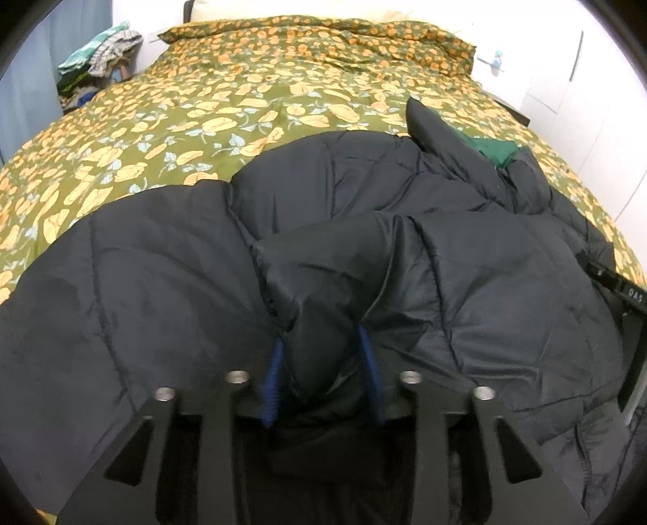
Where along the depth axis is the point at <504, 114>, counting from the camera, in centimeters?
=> The distance between the lens and the point at <504, 114> is 58.9 cm.
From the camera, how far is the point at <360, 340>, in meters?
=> In this image, the depth of the point at <360, 340> is roughly 0.097 m.
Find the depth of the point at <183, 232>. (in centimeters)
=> From the viewpoint of this photo, the point at <183, 232> is 11.8 cm away.
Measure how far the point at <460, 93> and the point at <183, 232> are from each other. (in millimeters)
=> The distance separating the point at <460, 93> and the point at <183, 232> is roughly 997 mm.
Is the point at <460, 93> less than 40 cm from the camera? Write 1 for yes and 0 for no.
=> 0
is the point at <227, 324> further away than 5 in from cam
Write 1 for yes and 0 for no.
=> 0
